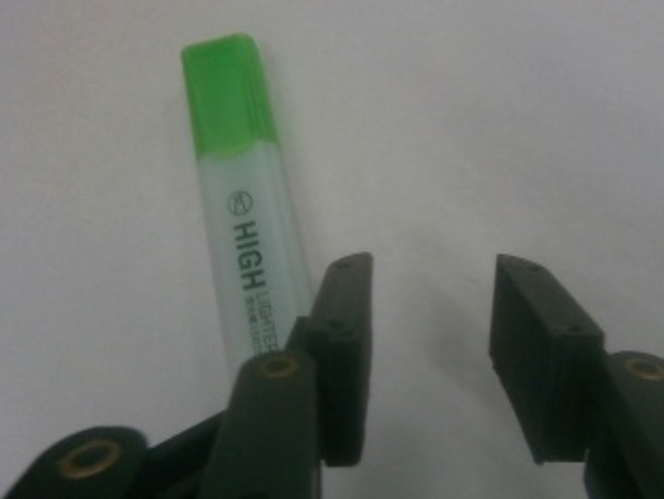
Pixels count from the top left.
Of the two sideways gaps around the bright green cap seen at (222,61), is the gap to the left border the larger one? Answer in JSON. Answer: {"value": "no"}
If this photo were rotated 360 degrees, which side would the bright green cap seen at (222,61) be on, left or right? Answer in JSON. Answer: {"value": "left"}
